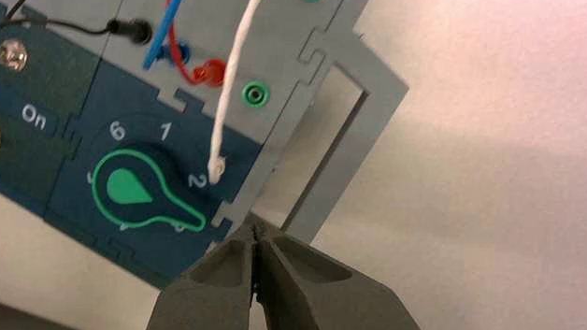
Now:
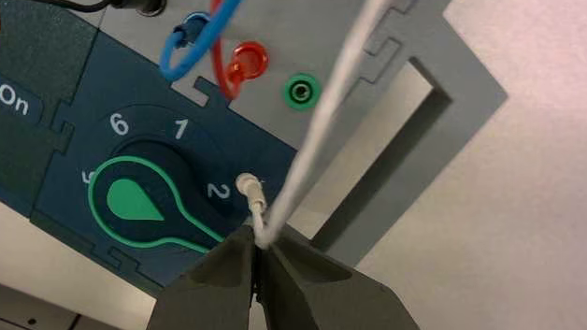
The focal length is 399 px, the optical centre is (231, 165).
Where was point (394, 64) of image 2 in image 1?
[322, 69]
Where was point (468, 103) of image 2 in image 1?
[381, 95]
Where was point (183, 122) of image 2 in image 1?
[167, 126]
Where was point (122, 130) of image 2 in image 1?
[120, 135]
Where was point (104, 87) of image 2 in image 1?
[105, 102]
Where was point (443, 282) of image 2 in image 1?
[410, 275]
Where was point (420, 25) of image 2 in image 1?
[337, 39]
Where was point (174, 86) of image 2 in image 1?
[159, 97]
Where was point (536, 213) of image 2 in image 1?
[479, 204]
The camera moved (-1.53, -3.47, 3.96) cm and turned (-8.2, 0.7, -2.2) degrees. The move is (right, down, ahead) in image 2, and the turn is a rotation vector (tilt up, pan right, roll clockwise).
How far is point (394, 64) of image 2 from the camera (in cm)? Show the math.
Same point in image 1: (322, 69)
Lens distortion: small
Without the rotation = (322, 69) rotated by (8.2, -0.7, 2.2) degrees = (326, 10)
Disparity in x = 326 - 394 = -68 px
Pixels from centre = 326 - 231 = 95 px
Depth = (focal length × move right - pixels from centre × move ahead) / disparity = (399 × (-1.53) - 95 × 3.96) / (-68) = (-610.47 - 376.2) / (-68) = -986.67 / (-68) = 14.5 cm
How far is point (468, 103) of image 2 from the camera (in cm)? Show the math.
Same point in image 1: (381, 95)
Lens distortion: small
Without the rotation = (381, 95) rotated by (8.2, -0.7, 2.2) degrees = (384, 41)
Disparity in x = 384 - 468 = -84 px
Pixels from centre = 384 - 231 = 153 px
Depth = (focal length × move right - pixels from centre × move ahead) / disparity = (399 × (-1.53) - 153 × 3.96) / (-84) = (-610.47 - 605.88) / (-84) = -1216.35 / (-84) = 14.5 cm
